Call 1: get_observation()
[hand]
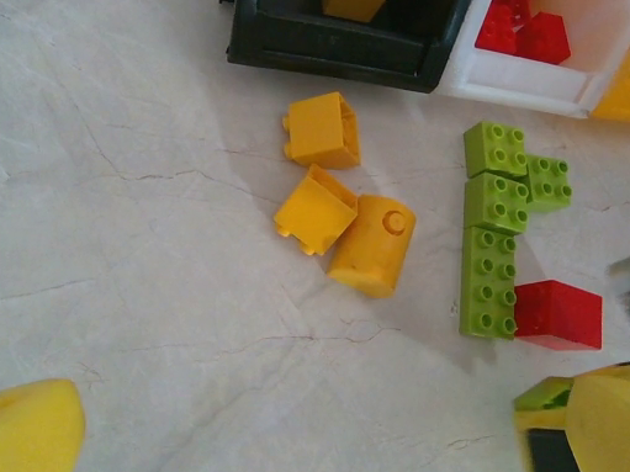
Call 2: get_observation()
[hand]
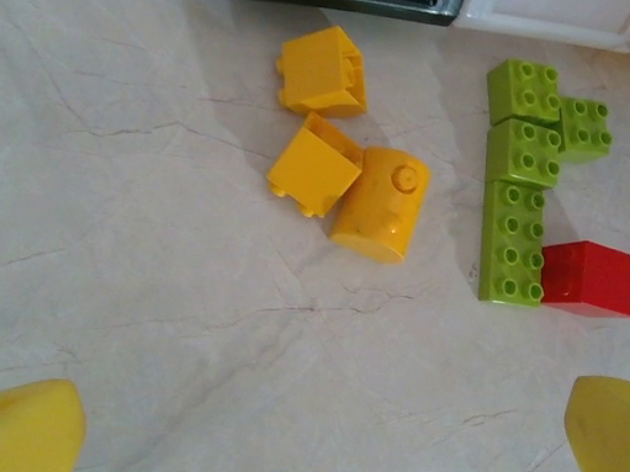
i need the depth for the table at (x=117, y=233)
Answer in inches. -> 7.9
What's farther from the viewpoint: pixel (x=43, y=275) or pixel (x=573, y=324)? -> pixel (x=573, y=324)
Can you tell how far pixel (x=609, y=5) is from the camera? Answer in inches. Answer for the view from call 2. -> 9.9
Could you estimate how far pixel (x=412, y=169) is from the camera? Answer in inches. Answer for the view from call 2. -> 8.3
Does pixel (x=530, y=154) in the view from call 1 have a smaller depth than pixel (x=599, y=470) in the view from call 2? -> No.
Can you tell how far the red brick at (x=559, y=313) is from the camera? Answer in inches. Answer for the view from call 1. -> 10.5
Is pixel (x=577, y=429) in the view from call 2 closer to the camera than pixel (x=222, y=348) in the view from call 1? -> Yes.
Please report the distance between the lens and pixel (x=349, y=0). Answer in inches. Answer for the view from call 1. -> 11.1
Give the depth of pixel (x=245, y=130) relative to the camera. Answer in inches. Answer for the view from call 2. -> 8.8
